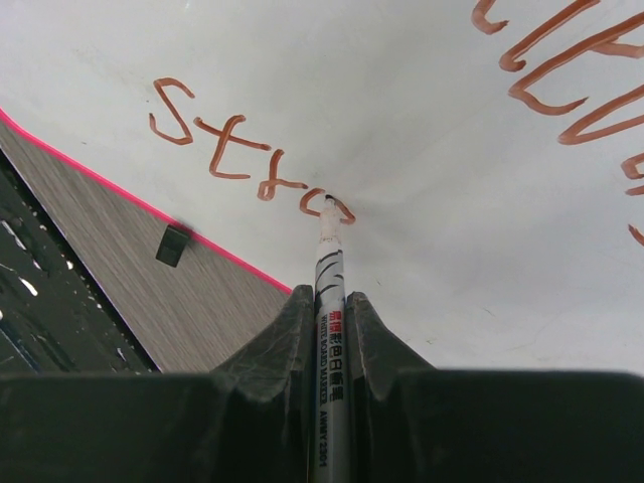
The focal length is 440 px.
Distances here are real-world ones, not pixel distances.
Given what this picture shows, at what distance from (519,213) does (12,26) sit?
0.21 m

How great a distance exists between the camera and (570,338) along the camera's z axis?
0.20 meters

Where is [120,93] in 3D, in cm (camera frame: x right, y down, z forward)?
(-8.3, -6.1, 18.3)

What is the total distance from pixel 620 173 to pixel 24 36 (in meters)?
0.22

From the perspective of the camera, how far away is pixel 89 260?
278 millimetres

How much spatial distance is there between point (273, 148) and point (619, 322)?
0.16 m

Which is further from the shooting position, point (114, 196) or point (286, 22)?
point (114, 196)

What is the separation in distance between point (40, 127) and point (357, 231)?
6.61 inches

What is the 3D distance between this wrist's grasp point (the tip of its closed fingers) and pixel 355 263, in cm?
6.7

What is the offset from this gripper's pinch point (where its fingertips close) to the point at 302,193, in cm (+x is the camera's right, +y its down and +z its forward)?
(-1.2, -4.1, 4.0)

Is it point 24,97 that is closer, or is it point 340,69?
point 340,69

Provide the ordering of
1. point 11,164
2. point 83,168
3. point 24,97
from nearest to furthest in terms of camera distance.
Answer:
point 24,97 < point 83,168 < point 11,164

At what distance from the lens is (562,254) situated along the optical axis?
158mm

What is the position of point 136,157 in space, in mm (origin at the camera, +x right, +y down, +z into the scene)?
(-89, -41, 214)

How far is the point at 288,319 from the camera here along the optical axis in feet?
0.37

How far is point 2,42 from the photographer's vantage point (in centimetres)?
18.6

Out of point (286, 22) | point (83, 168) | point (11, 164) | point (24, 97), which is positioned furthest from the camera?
point (11, 164)

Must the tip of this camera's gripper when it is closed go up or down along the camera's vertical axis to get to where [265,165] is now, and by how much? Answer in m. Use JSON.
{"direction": "up", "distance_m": 0.052}

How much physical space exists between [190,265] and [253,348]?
20.3cm

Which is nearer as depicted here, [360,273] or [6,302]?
[360,273]

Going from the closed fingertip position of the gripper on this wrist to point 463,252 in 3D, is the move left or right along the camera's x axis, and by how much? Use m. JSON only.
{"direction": "right", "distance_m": 0.055}

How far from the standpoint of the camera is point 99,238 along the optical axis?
0.905ft

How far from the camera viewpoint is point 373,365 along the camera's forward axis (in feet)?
0.27

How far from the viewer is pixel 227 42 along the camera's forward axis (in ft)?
0.48

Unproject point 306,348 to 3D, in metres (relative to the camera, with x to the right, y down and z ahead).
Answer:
(-0.003, 0.025, 0.100)

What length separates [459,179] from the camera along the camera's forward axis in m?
0.15

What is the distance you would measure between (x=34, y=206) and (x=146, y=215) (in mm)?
65
